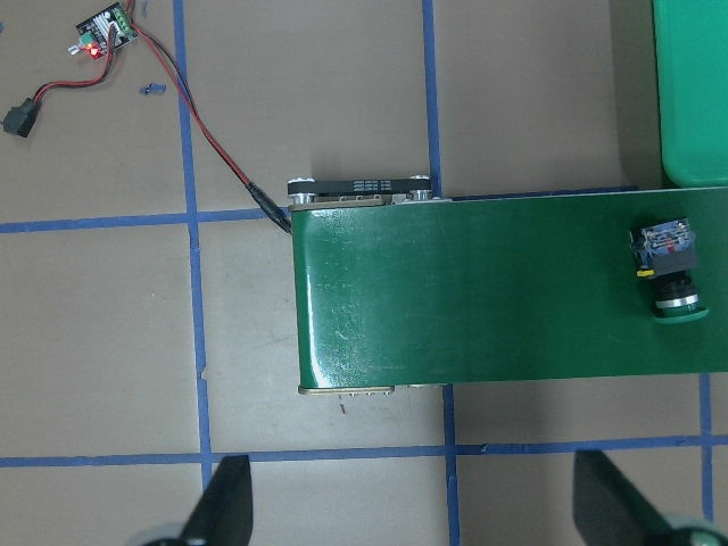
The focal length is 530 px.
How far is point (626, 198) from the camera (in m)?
0.424
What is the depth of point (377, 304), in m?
0.436
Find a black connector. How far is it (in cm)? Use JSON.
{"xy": [18, 122], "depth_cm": 51.2}
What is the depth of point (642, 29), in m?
0.486
